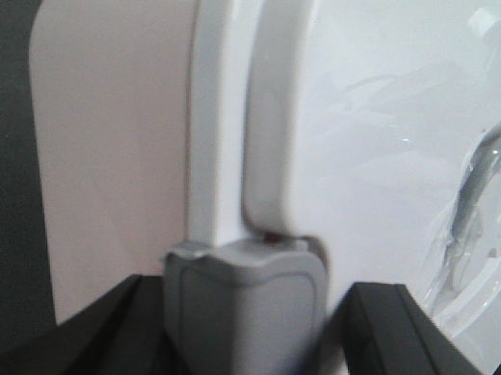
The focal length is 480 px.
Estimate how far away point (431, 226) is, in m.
0.148
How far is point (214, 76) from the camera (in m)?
0.079
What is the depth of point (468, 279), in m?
0.195
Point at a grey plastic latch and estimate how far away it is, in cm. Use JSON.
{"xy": [245, 312], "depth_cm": 8.2}
